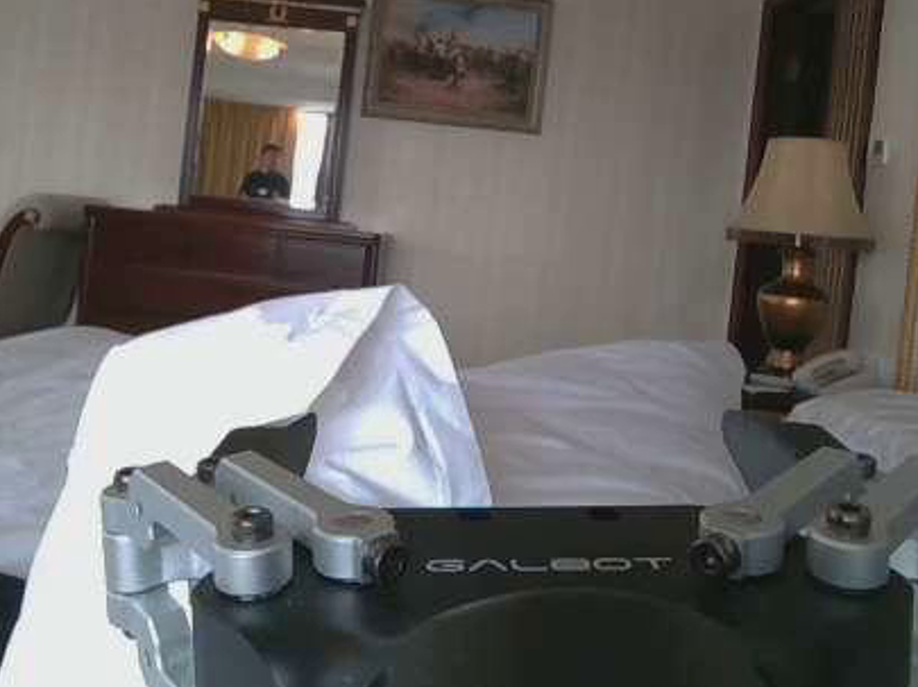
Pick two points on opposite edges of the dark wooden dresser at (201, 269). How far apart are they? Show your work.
Actual size ≈ 112.5 cm
Opposite edges: (85, 269), (377, 269)
Size in pixels = 377 − 85 = 292 px
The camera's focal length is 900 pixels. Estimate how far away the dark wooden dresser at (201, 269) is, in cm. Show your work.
Depth = focal length × actual size / size in pixels = 900 × 112.5 / 292 = 346.7 cm
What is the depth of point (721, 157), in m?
3.928
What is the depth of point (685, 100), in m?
3.927
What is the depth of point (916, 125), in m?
2.489
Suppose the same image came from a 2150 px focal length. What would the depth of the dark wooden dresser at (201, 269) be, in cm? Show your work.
Depth = focal length × actual size / size in pixels = 2150 × 112.5 / 292 = 828.3 cm
